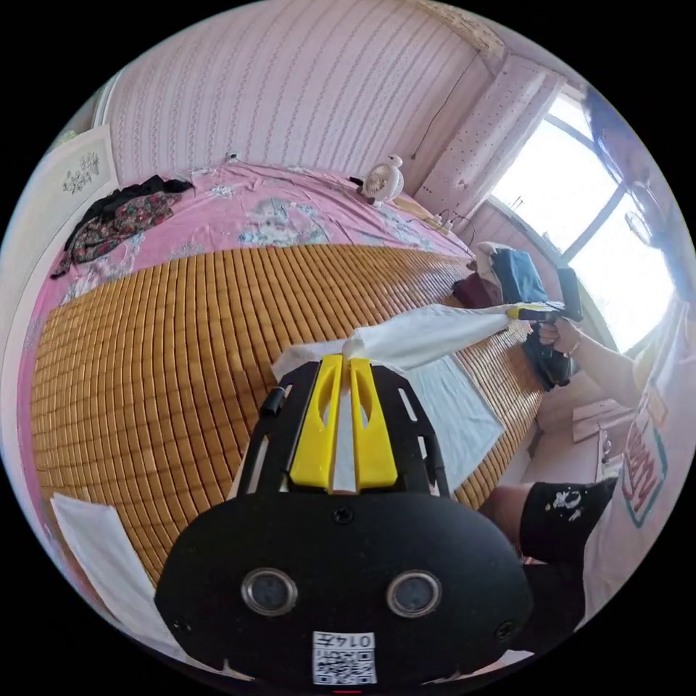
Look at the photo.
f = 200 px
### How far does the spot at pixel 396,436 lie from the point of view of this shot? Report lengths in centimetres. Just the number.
7.4

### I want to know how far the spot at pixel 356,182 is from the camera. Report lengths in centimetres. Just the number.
125.5

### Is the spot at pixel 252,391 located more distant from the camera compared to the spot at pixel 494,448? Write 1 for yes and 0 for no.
0

